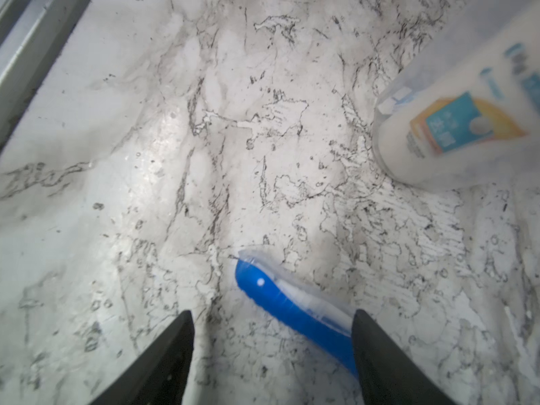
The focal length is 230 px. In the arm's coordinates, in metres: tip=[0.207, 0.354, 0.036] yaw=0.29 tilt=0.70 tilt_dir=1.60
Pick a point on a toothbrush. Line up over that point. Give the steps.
Toothbrush: pixel (264, 291)
Going straight down, the gripper lands at: (271, 318)
Error right in the image ≈ -0.004 m
Error up in the image ≈ 0.012 m
Image right, in the arm's axes = (cos(yaw), sin(yaw)) = (cos(0.29), sin(0.29)) = (0.958, 0.286)
Image up, in the arm's axes = (-sin(yaw), cos(yaw)) = (-0.286, 0.958)
Move = error right * image right + error up * image up = -0.004 * (0.958, 0.286) + 0.012 * (-0.286, 0.958) = (-0.007, 0.010) m
New position = tip + move = (0.207, 0.354) + (-0.007, 0.010) = (0.200, 0.364) m
Length of the move = sqrt((-0.007)^2 + 0.010^2) = 0.012 m
Lined up already (within 0.02 m)? 0.012 < 0.02, so yes
